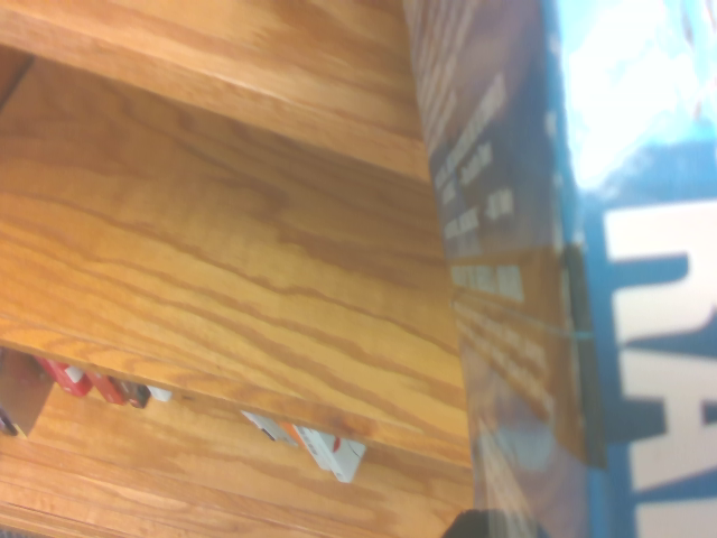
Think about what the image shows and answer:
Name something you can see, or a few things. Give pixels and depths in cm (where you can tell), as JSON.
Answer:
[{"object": "shelf board", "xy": [225, 281], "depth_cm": 58.4}, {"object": "book", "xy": [583, 281]}]

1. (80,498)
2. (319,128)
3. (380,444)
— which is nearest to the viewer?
(319,128)

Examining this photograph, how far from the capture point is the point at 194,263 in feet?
1.921

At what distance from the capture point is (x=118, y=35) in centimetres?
24.6

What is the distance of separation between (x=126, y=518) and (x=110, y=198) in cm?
42.9

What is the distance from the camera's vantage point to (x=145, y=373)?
0.526m

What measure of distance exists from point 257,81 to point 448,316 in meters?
0.397

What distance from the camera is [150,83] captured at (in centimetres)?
25.5

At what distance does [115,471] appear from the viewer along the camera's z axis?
84.0 centimetres

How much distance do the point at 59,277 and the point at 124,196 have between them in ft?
0.306

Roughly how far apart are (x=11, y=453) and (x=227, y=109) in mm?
732

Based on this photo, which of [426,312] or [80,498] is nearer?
[426,312]

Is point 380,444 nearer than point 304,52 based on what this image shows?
No

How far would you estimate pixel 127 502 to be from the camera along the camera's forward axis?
2.717 feet

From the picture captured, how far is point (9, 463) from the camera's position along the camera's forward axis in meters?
0.817

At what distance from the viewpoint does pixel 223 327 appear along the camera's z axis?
22.11 inches

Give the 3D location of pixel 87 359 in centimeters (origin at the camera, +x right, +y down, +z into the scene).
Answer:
(-20.8, 7.4, 52.3)

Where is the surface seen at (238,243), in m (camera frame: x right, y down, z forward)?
(-0.109, -0.016, 0.605)
